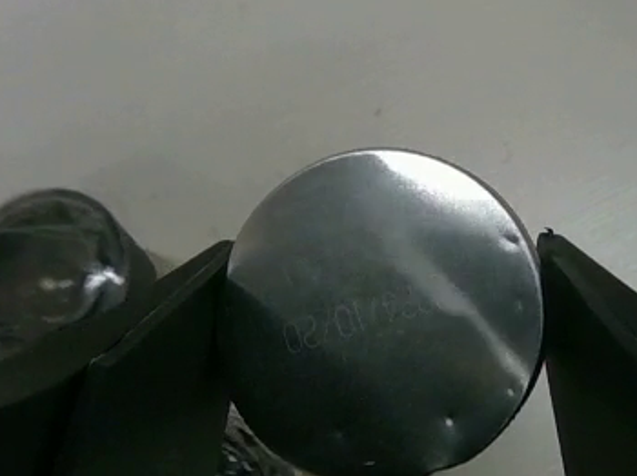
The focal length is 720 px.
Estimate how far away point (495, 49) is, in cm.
39.4
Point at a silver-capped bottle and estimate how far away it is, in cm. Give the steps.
Location: (381, 311)
Edge pixels: (226, 318), (543, 318)
Size in pixels = 543 - 226 = 317 px
Real size ≈ 5.3 cm
Distance from the camera = focal length × real size / size in pixels = 720 × 5.3 / 317 = 12.0 cm
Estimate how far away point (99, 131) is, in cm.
39.8
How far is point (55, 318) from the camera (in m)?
0.23
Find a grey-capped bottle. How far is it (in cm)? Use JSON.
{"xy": [39, 266], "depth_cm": 23.1}
